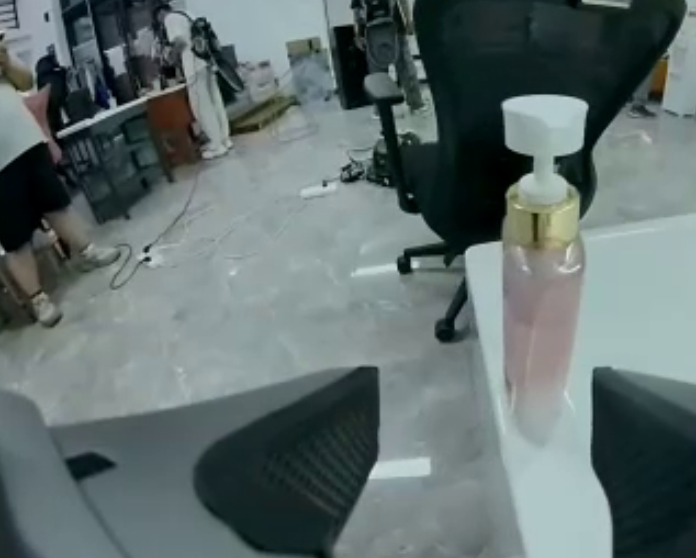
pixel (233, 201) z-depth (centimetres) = 233
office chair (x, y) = (554, 49)
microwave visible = false
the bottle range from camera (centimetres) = 14
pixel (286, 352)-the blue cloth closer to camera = not found
